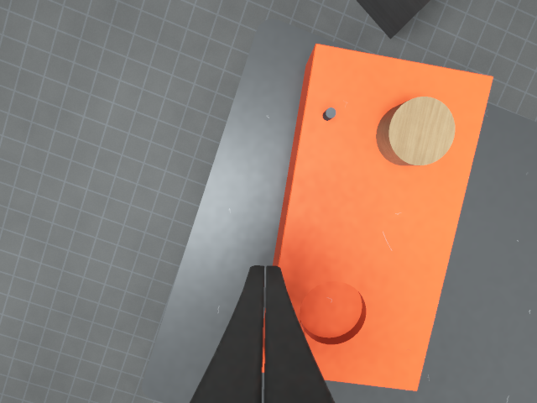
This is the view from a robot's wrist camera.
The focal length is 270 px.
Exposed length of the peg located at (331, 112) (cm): 0.8
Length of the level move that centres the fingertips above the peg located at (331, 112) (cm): 8.0
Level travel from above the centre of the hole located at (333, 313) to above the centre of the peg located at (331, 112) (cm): 11.8
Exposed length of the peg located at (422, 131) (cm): 1.6
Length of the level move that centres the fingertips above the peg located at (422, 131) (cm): 10.2
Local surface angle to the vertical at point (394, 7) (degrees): 0
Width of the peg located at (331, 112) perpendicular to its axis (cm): 0.6
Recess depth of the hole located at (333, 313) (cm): 0.7
